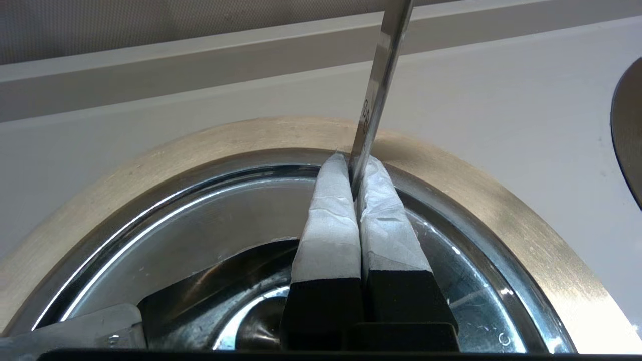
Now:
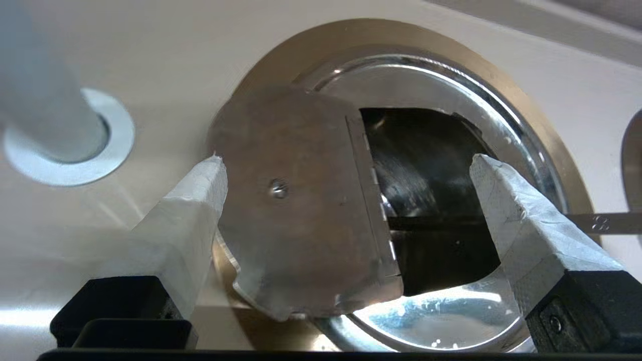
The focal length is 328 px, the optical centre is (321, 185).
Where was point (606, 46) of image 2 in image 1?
out of view
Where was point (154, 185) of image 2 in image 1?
out of view
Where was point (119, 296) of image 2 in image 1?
on the gripper
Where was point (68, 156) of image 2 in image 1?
out of view
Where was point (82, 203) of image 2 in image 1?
out of view
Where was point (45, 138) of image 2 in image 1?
out of view
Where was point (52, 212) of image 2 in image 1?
out of view
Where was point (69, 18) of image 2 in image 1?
out of view
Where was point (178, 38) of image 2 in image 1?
out of view
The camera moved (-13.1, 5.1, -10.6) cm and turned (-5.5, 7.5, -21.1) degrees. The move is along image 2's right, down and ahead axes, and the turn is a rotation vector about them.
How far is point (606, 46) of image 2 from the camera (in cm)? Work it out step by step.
Match in image 1: out of view, so can't triangulate
Estimated depth ≈ 37.3 cm
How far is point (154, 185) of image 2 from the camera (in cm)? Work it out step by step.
Match in image 1: out of view, so can't triangulate
Estimated depth ≈ 18.7 cm
